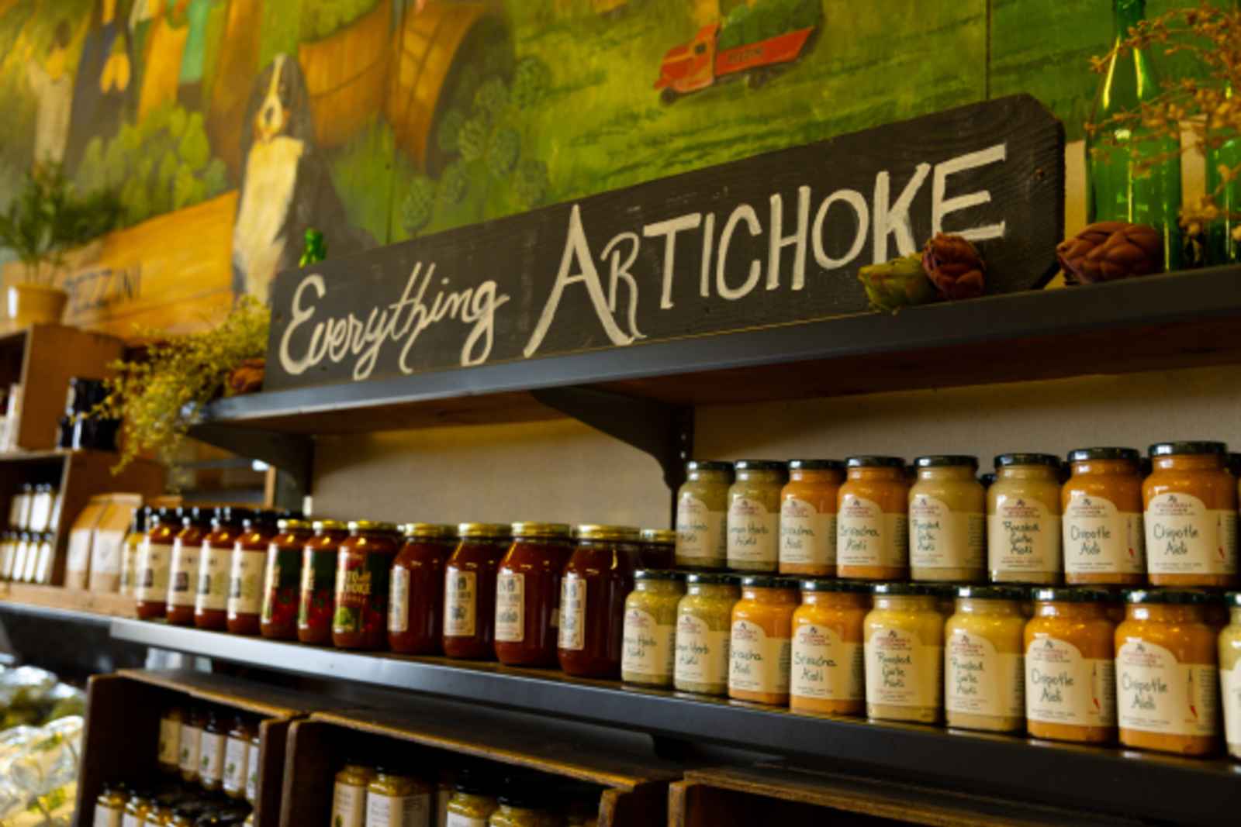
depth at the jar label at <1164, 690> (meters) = 1.22
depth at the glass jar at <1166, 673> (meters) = 1.22
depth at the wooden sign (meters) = 1.65
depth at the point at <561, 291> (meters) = 1.77
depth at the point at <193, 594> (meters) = 2.06
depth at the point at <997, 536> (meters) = 1.35
